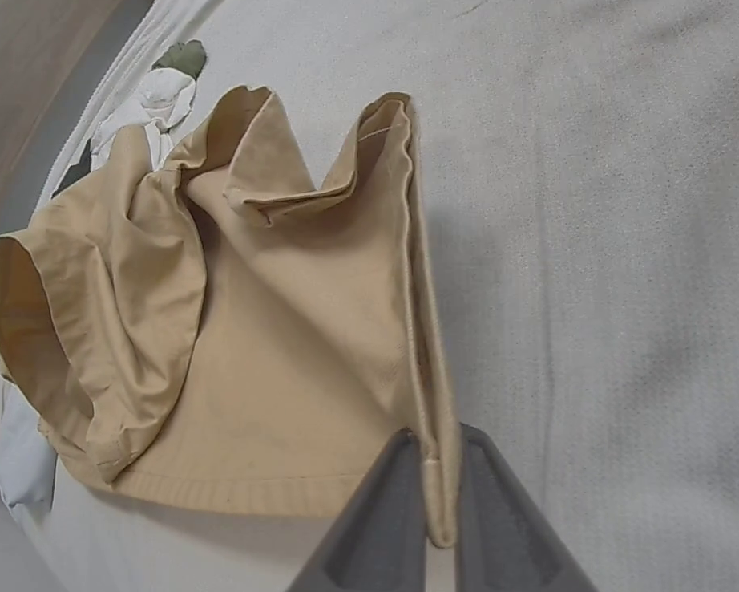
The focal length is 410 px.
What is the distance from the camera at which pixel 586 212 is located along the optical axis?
13.8 centimetres

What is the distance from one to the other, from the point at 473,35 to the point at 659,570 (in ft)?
0.838

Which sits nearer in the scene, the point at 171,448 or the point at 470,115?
the point at 470,115

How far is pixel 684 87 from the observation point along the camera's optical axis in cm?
12.0

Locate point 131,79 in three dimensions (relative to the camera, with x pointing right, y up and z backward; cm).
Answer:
(-47.0, 38.4, -67.6)

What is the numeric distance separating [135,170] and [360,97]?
0.497ft

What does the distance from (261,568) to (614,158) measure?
24.0 cm

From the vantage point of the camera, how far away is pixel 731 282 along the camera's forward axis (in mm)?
101

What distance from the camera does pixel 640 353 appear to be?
11.5 centimetres

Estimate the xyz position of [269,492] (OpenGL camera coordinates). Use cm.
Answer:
(-4.1, -7.9, -16.5)

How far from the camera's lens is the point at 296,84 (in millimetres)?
297

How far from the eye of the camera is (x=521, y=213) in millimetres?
156

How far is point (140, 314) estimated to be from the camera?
9.33 inches

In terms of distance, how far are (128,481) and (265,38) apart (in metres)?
0.393

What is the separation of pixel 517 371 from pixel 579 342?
0.024 m

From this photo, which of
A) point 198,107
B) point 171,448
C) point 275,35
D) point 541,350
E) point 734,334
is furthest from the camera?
point 198,107

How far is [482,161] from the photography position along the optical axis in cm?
17.4

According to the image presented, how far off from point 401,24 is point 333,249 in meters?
0.189

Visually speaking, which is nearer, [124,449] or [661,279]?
[661,279]

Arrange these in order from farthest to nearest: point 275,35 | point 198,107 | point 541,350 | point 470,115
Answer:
point 198,107 → point 275,35 → point 470,115 → point 541,350

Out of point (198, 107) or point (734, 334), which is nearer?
point (734, 334)

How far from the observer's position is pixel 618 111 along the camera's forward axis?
0.450 ft

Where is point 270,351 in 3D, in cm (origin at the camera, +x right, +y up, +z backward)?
(-4.6, -2.6, -19.5)
